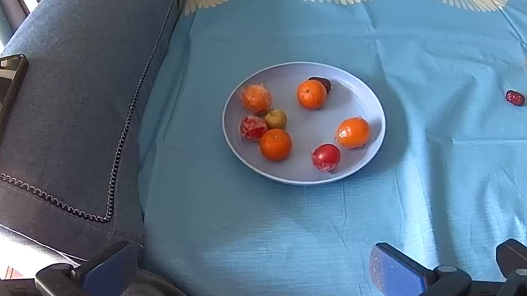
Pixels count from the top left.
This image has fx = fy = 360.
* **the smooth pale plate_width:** 19.8 cm
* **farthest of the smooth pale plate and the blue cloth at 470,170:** The smooth pale plate
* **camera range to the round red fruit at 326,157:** 38.7 cm
